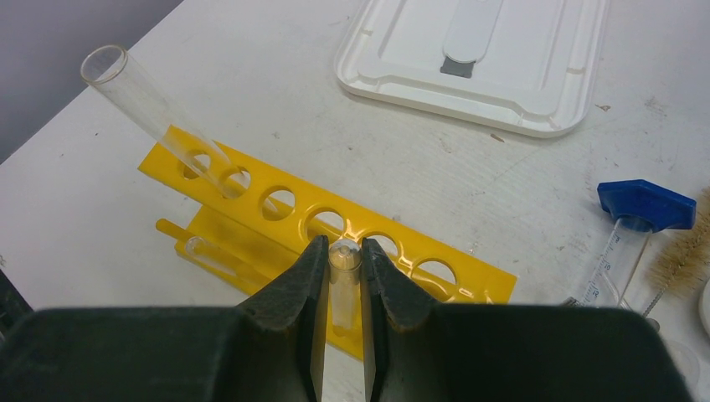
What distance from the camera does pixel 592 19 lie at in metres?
0.330

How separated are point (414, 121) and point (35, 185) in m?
0.371

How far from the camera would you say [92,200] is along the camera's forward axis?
1.102 feet

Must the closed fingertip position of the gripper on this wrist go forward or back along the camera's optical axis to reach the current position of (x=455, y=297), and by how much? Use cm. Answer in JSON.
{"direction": "forward", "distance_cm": 1.9}

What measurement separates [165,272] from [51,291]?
104 mm

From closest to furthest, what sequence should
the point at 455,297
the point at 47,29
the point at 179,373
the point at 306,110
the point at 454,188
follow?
the point at 179,373 < the point at 455,297 < the point at 454,188 < the point at 306,110 < the point at 47,29

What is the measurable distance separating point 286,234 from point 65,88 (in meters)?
0.422

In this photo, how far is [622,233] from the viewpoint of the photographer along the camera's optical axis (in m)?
0.242

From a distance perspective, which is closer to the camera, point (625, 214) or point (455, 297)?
point (455, 297)

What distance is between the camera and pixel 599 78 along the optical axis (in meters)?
0.311

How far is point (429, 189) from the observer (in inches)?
11.55

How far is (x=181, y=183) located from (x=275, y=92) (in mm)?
167

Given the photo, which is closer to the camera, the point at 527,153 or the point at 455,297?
the point at 455,297

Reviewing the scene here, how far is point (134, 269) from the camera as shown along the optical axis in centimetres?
30.3

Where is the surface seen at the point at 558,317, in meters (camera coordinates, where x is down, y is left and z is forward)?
(0.011, -0.019, 0.033)

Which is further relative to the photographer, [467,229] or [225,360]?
[467,229]

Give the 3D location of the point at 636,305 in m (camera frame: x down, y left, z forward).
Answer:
(0.069, -0.186, 0.235)

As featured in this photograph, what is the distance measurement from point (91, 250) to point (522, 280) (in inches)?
13.95

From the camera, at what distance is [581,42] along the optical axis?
0.322 meters

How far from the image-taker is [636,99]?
29.9 centimetres

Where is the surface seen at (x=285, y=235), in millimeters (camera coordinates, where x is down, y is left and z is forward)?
(19, 36, 195)

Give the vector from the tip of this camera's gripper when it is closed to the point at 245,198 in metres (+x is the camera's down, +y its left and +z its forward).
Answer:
(-0.020, 0.058, 0.060)

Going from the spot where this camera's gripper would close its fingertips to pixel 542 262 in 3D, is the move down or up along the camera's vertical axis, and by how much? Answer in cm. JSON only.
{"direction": "down", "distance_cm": 2.6}

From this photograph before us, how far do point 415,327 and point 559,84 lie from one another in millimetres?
334

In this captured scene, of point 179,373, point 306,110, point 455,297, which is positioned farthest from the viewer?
point 306,110

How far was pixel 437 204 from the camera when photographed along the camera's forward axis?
0.943 feet

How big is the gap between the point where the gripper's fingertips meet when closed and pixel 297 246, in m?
0.050
